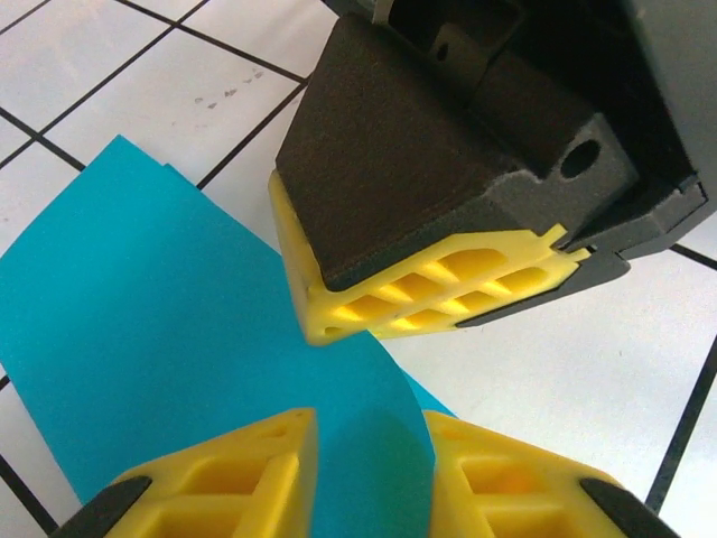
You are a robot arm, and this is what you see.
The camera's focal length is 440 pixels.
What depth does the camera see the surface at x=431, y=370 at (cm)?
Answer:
15.0 centimetres
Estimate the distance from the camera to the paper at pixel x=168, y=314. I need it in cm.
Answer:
16.7 centimetres
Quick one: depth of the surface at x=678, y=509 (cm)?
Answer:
12.4 centimetres
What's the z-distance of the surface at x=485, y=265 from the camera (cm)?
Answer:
7.3 centimetres
